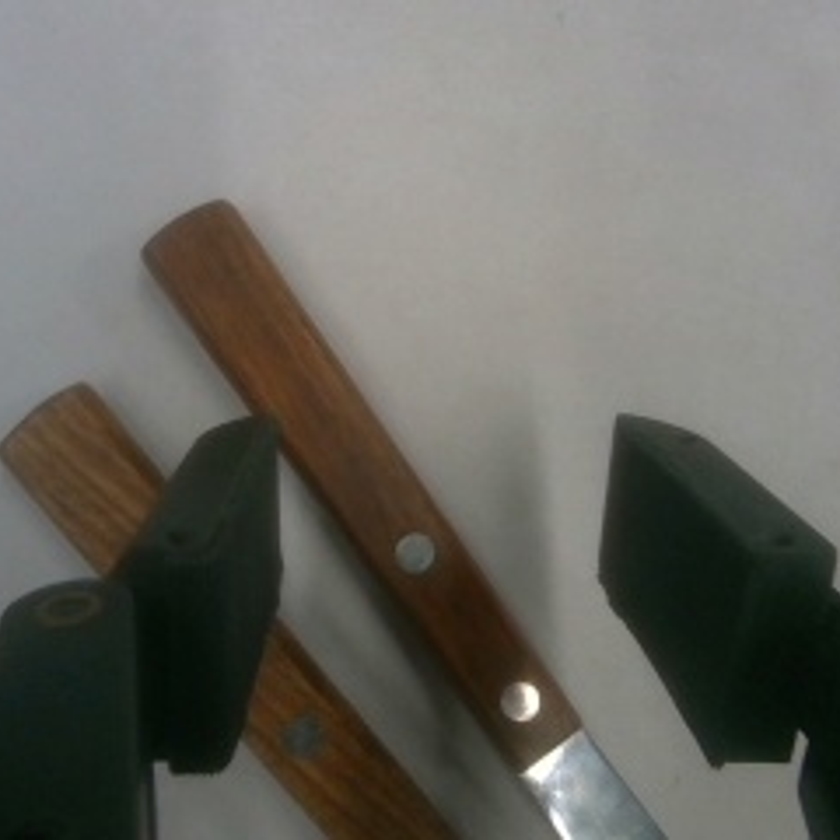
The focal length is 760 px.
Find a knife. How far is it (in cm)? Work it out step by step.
Position in the image: (211, 267)
Opposite edges: (367, 562), (439, 511)
Size in the image = √((439 − 367)² + (562 − 511)²) = 88 px
True size ≈ 1.3 cm
Distance = focal length × true size ÷ size in the image = 760 × 1.3 ÷ 88 = 11.2 cm
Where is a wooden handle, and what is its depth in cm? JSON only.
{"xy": [71, 456], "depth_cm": 11.2}
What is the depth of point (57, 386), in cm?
12.4
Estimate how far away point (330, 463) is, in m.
0.115
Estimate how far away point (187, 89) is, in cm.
12.9
